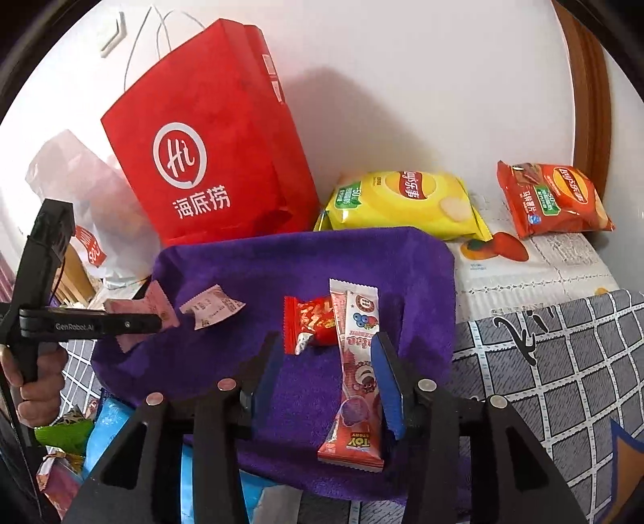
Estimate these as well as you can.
<question>Give a pixel on the stick packet, and its distance along the optical axis in centimetres. Write 'NOT_FOUND' for anything that's not in the picture.</question>
<answer>(x=358, y=371), 13.5 cm</answer>
<question>What's the range from the camera to the red Haidilao bag at (x=209, y=153)? Use centimetres. Just the number. Write 'NOT_FOUND' for anything that's not in the picture.</question>
<answer>21.3</answer>
<question>Find a red candy and give the pixel. Write 'NOT_FOUND' for anything that's not in the picture.</question>
<answer>(x=310, y=320)</answer>
<question>I want to know how far the yellow chip bag is from the camera. Use centimetres. Just the number. Write 'NOT_FOUND' for anything that's not in the picture.</question>
<answer>24.3</answer>
